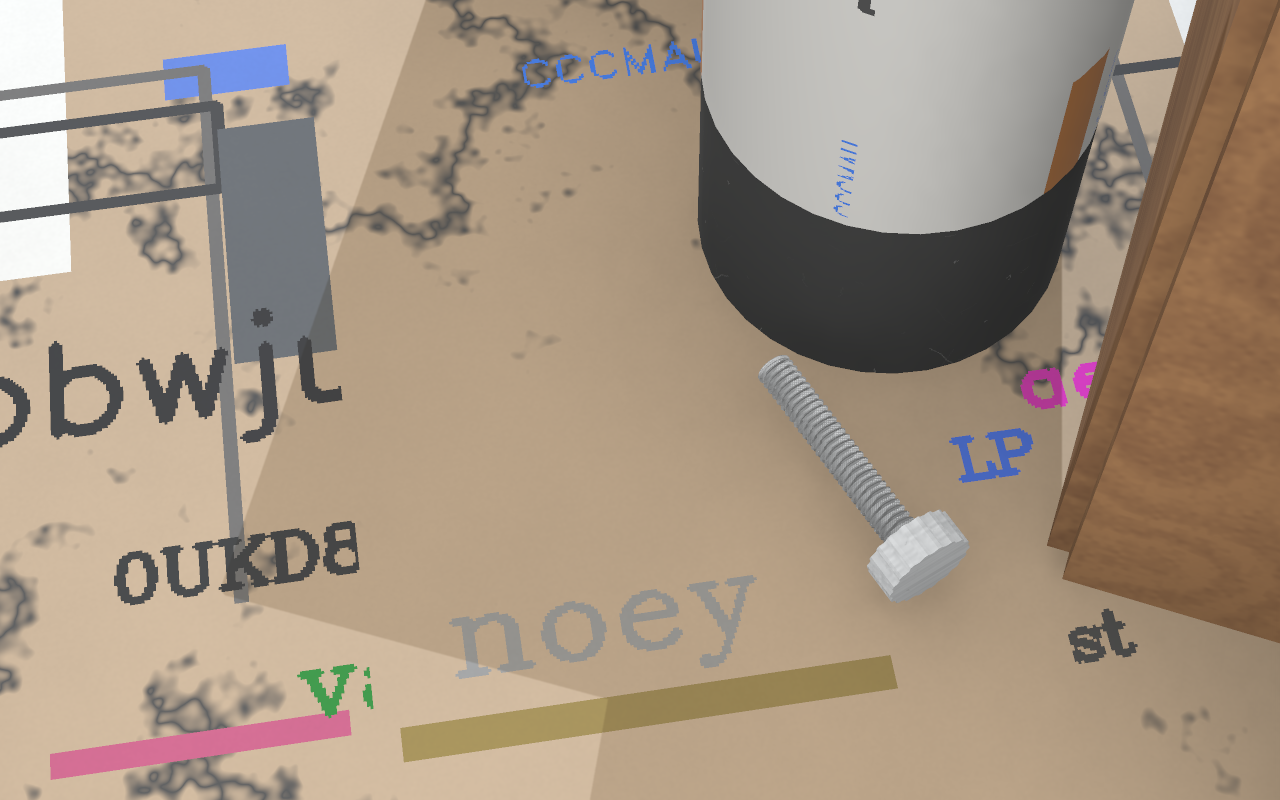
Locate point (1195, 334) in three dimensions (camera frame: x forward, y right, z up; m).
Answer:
(0.263, 0.067, 0.008)

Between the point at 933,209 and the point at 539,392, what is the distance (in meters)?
0.074

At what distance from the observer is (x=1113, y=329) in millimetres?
314

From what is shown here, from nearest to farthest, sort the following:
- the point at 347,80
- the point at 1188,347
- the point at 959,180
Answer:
1. the point at 1188,347
2. the point at 959,180
3. the point at 347,80

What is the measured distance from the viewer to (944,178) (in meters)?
0.300

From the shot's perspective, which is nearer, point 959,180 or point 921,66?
point 921,66

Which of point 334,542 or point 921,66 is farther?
point 334,542

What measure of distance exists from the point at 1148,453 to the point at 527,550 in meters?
0.096

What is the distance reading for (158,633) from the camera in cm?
32.6

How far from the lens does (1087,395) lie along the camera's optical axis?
13.54 inches

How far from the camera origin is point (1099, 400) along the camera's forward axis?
0.958ft

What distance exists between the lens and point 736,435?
0.341 m

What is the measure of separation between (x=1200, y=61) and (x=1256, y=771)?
104 mm

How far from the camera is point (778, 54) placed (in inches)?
11.37

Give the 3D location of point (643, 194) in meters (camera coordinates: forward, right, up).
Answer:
(0.363, 0.001, 0.034)

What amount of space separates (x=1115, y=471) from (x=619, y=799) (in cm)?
8.4

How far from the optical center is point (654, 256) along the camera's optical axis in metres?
0.357

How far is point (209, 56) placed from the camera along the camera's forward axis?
0.378 m

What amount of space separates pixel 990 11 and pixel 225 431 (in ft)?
0.462

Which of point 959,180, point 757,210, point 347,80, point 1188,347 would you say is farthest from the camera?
point 347,80

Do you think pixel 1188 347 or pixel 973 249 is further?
pixel 973 249

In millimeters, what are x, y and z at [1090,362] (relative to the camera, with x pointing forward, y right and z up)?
(347, 71, 6)

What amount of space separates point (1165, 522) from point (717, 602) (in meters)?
0.067
